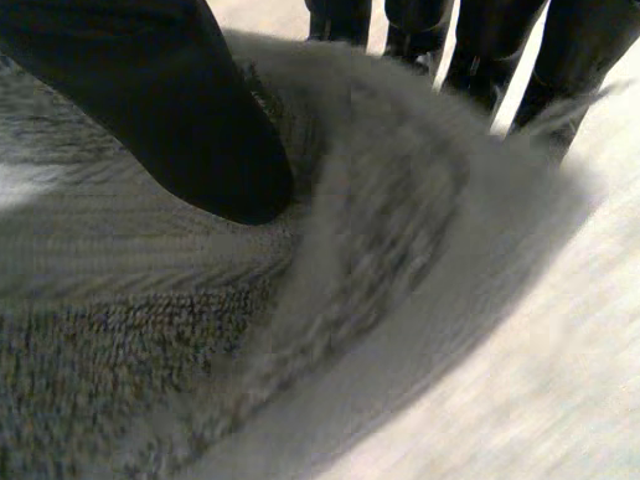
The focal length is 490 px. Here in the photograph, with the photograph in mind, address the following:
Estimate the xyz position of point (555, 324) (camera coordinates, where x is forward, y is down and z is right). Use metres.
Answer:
(0.519, 0.092, 0.257)

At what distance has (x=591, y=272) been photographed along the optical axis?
0.525 metres

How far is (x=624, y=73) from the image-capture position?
0.558m

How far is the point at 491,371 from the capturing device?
0.515 meters

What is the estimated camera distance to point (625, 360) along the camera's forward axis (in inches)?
20.03

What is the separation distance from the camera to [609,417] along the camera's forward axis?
0.501m

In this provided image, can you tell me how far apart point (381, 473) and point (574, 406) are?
22.0 centimetres

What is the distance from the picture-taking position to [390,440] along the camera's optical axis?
1.673 feet

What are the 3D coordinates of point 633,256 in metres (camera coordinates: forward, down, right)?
(0.525, 0.018, 0.350)

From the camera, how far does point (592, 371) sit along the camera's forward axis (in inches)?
20.04

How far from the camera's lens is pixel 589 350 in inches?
20.18

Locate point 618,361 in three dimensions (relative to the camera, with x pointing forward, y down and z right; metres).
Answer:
(0.509, 0.132, 0.325)

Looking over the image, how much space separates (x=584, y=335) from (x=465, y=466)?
0.192 m

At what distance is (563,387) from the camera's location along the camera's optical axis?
1.668 feet
